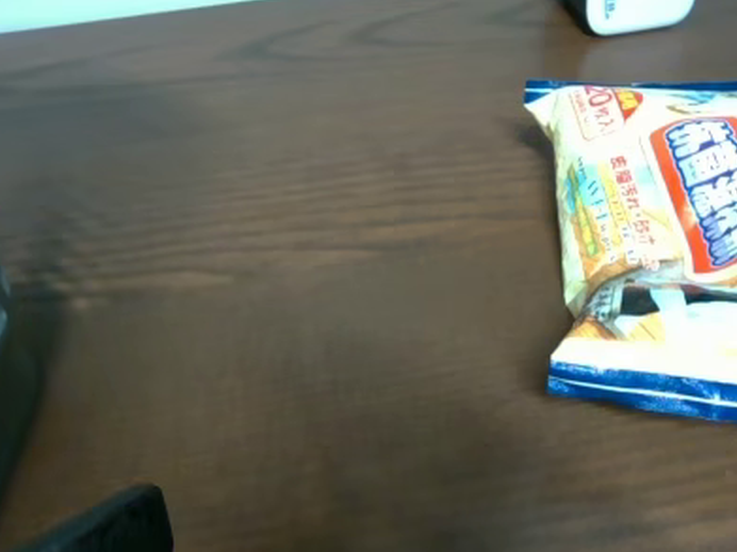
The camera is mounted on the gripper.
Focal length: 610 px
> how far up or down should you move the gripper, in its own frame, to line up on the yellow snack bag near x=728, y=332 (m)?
Down 0.029m
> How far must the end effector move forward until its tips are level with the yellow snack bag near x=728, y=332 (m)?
0.113m
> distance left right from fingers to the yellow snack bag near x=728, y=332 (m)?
Right 0.093m
